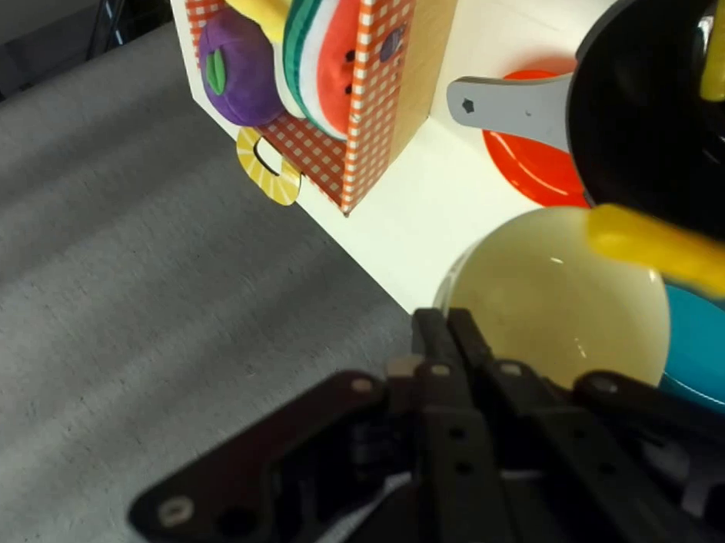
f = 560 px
**Could you estimate how far the blurred yellow stick seen at (675, 253) is from the camera, in cm? A rough figure will do. Return JSON.**
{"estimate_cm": 19}

**how much further back is the point at (255, 117) compared to the black pot seen at (647, 164)
Report lengths in cm. A rough figure will do. Return JSON.**
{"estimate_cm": 15}

**Between the point at (214, 330) and the cream bowl seen at (556, 302), what's closest to the camera? Return JSON.**
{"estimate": "cream bowl seen at (556, 302)"}

**If I'm looking through this camera, how far away is the red plate seen at (537, 168), in cm? A rough figure will do. Return JSON.**
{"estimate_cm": 36}

**In this picture, how far from the camera is the point at (509, 171), in cm? A rough figure will do. Return JSON.**
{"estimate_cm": 38}

**Estimate, in the real 3D scene, the distance from the blurred yellow stick seen at (675, 253) to the cream bowl seen at (556, 302). Report lengths in cm. A rough figure will do. Return JSON.**
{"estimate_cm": 4}

**distance the point at (381, 445) and the red plate seen at (537, 168)
Report lengths in cm. A rough figure will do. Return JSON.**
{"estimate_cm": 28}

**What's the distance to the point at (44, 433) from the camera position, in cm? A rough figure will do. Return JSON.**
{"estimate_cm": 94}

